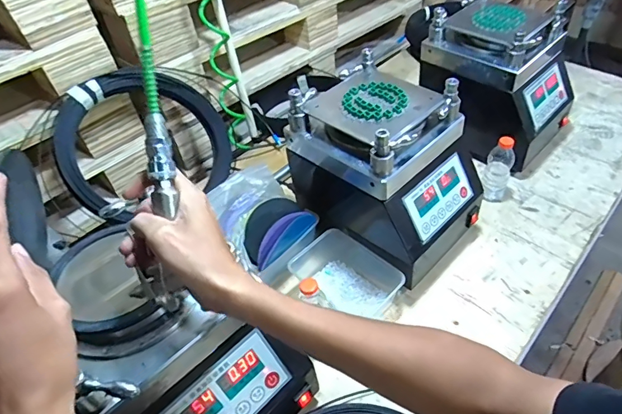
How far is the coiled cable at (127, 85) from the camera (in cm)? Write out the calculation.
Edges: (53, 145), (231, 146)
Physical span ≈ 35.4 cm
Span in the image = √((231 - 53)² + (146 - 145)²) = 178 px
Focal length ≈ 430 px
Depth = focal length · physical span / span in the image = 430 · 35.4 / 178 = 85.5 cm
